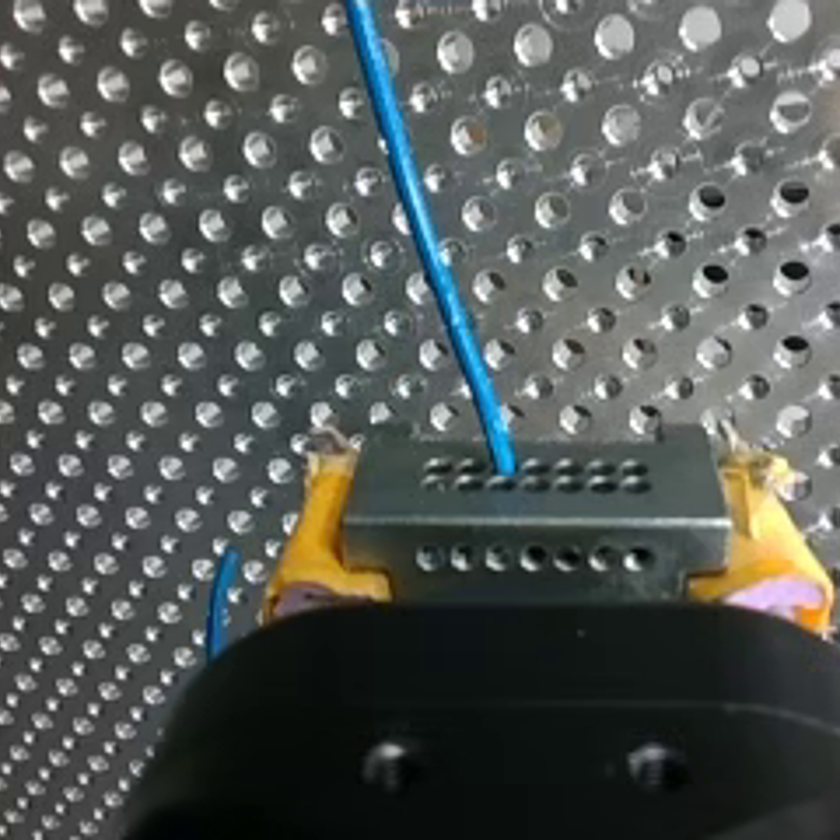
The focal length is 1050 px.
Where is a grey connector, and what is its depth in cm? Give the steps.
Pixel: (530, 495)
Edge pixels: (340, 533), (725, 509)
Size in the image = √((725 − 340)² + (533 − 509)²) = 386 px
Physical size ≈ 4.3 cm
Depth = focal length × physical size ÷ size in the image = 1050 × 4.3 ÷ 386 = 11.7 cm
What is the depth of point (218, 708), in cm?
8.0
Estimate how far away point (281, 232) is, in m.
0.30
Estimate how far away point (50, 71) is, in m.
0.29
